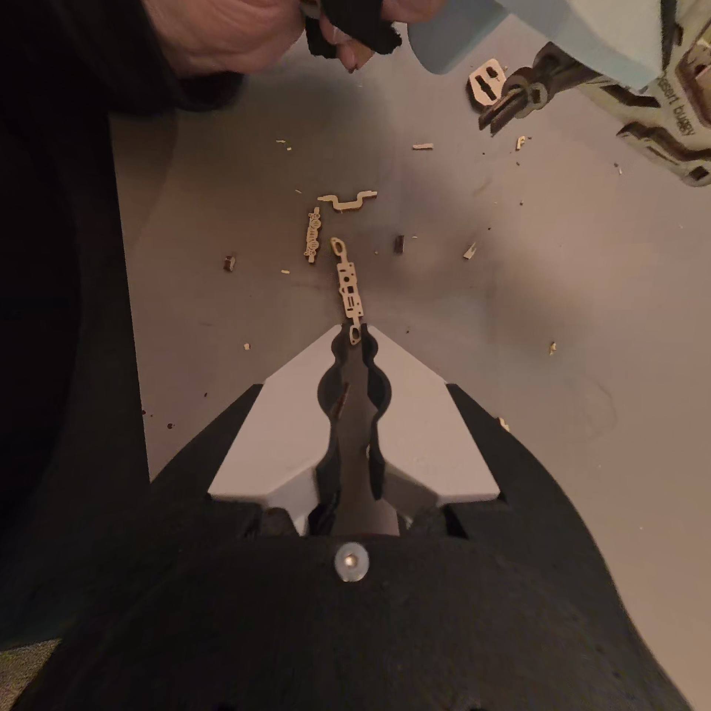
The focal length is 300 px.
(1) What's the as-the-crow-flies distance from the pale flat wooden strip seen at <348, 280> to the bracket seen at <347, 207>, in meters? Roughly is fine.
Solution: 0.04 m.
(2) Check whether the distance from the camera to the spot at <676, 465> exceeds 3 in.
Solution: Yes.
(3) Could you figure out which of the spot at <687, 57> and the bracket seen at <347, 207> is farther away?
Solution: The bracket seen at <347, 207>.
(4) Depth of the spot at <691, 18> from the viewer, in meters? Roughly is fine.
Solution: 0.07 m.
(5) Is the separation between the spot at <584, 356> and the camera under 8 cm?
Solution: No.
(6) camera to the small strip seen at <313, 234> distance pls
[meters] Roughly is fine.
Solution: 0.16 m.
